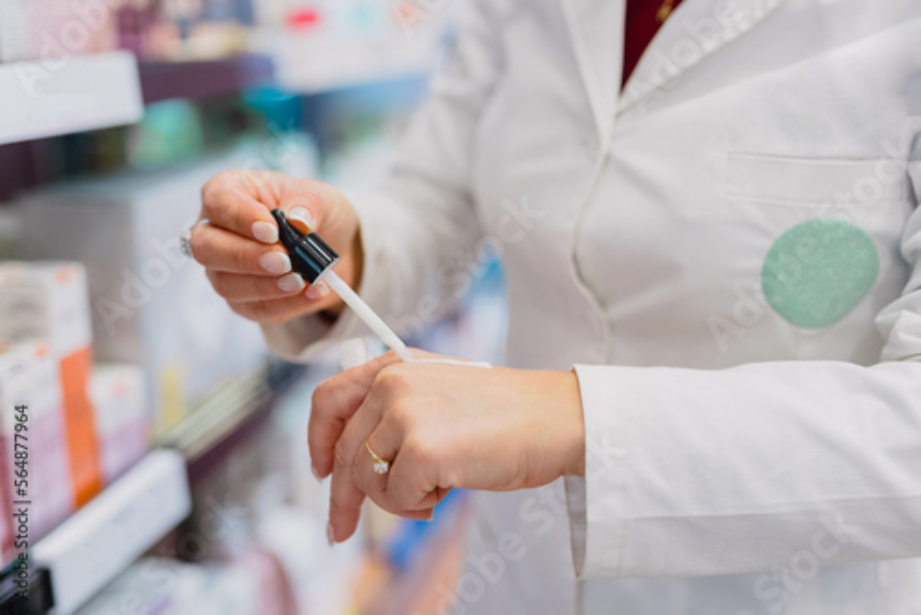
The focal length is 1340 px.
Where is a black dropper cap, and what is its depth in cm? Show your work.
Position in the image: (304, 249)
Edges: (273, 210), (323, 271)
Size in the image = sqrt((323 - 273)^2 + (271 - 210)^2) = 79 px
Actual size ≈ 3.5 cm
Depth = focal length * actual size / size in the image = 1340 * 3.5 / 79 = 59.4 cm
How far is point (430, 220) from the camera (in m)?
0.81
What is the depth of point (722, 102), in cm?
65.6
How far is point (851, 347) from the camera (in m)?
0.64
